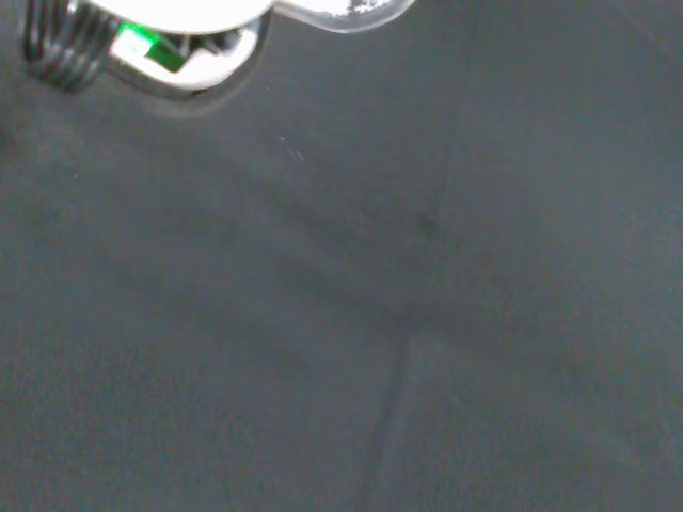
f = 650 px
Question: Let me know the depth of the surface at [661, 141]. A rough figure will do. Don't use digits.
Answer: sixty centimetres

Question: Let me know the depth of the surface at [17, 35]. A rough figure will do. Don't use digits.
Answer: thirty centimetres

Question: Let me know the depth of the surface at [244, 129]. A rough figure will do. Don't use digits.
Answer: thirty-six centimetres

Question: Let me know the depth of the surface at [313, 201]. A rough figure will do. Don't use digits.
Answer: thirty-seven centimetres

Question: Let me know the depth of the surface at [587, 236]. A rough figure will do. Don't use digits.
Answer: fifty centimetres

